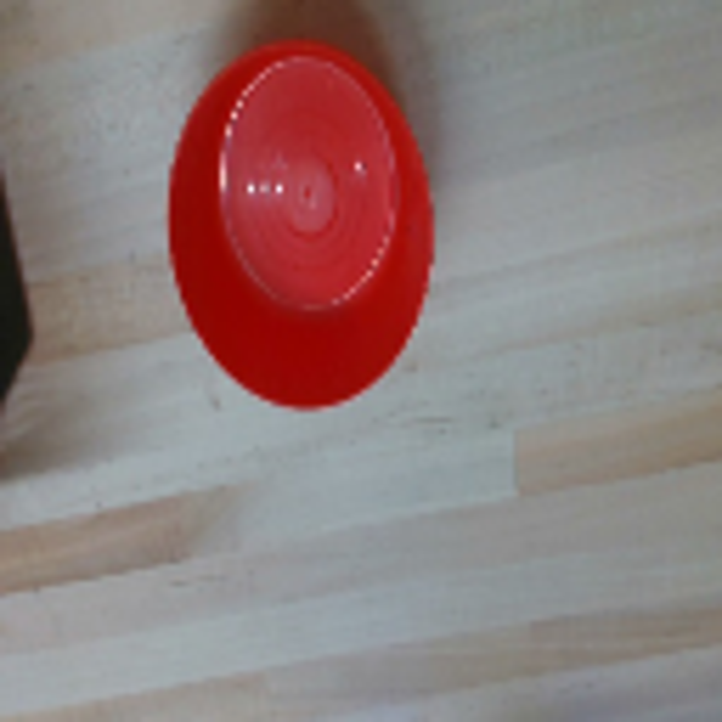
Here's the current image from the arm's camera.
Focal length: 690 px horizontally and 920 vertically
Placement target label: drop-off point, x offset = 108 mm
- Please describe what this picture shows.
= The picture shows a glossy red, rounded plastic container on a pale wooden surface made of joined strips, with a dark object partly in view at the left edge.
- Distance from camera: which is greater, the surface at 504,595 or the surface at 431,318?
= surface at 504,595
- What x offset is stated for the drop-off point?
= 108 mm
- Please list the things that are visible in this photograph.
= A red plastic bowl or cup, a wooden surface and part of a dark object at the left edge are visible.
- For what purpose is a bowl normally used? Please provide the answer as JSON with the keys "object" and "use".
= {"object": "bowl", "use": "holding food or other small items"}
